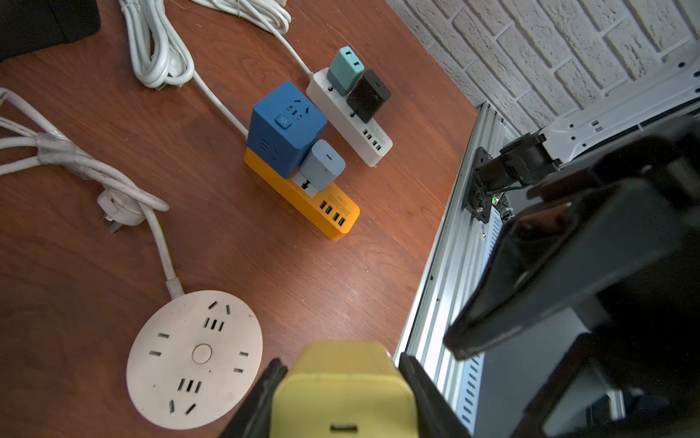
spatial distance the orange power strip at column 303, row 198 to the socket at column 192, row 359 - 18cm
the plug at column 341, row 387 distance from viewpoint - 7cm
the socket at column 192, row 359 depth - 20cm
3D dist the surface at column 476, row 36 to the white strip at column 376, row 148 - 47cm
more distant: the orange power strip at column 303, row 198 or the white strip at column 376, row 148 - the white strip
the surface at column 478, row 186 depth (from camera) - 51cm
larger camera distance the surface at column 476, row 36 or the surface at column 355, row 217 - the surface at column 476, row 36
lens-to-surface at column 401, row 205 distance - 41cm
